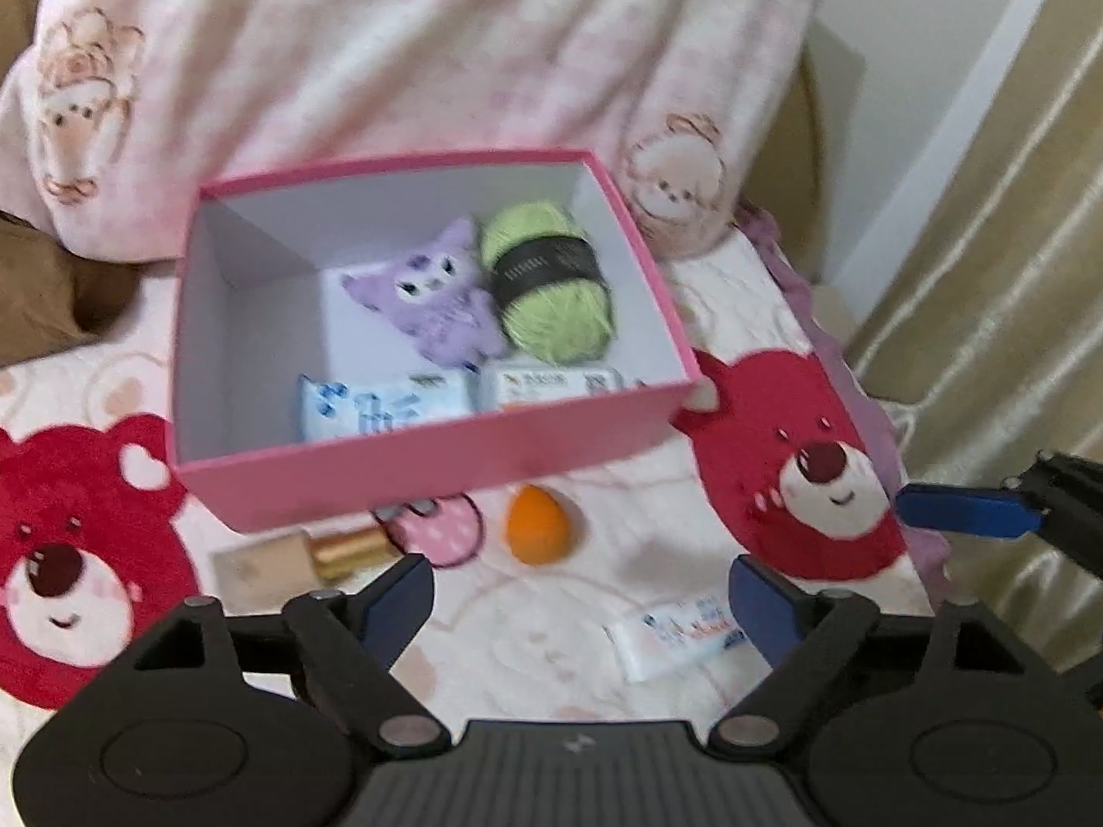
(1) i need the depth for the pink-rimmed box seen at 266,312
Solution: around 37.7 centimeters
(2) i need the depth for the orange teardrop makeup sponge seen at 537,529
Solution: around 33.9 centimeters
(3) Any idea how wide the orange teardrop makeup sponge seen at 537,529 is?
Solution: around 4.0 centimeters
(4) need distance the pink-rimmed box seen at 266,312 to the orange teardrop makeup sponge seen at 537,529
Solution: around 26.1 centimeters
